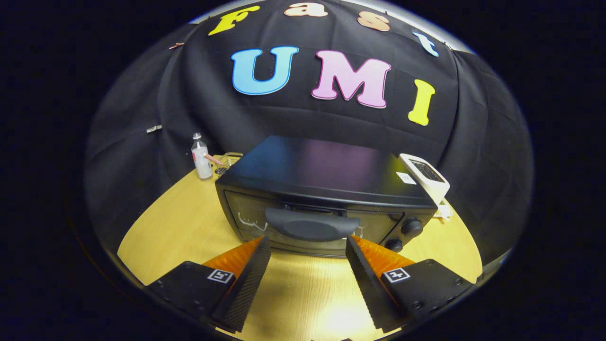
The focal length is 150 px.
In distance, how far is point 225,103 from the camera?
22.49 inches

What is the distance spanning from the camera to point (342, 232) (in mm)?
160

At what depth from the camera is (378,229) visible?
7.89 inches

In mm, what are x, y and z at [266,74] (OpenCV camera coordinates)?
(-181, -515, 520)

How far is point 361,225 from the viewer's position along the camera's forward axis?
19.6cm

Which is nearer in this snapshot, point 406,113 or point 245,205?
point 245,205

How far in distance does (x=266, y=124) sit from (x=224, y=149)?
0.878 ft

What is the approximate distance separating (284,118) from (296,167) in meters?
0.505

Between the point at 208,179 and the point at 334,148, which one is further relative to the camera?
the point at 208,179

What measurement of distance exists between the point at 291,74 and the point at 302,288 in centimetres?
81.2

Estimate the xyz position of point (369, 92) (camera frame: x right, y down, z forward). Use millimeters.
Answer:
(283, -445, 573)

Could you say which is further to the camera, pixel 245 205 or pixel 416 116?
pixel 416 116

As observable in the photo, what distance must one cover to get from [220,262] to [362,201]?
0.537 ft

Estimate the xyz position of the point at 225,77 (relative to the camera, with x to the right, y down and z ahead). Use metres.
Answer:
(-0.380, -0.529, 0.495)

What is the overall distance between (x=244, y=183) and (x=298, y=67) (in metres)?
0.645

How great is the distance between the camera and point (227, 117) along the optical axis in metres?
0.610

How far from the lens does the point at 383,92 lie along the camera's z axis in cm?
56.4

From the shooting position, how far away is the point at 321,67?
515mm

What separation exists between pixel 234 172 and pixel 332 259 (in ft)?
0.880

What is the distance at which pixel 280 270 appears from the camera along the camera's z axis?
0.810 feet

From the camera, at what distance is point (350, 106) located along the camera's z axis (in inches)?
24.29

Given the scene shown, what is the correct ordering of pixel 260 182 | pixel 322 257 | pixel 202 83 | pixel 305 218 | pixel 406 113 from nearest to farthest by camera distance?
pixel 305 218, pixel 260 182, pixel 322 257, pixel 202 83, pixel 406 113

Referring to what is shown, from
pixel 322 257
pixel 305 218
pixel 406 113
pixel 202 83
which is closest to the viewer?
pixel 305 218
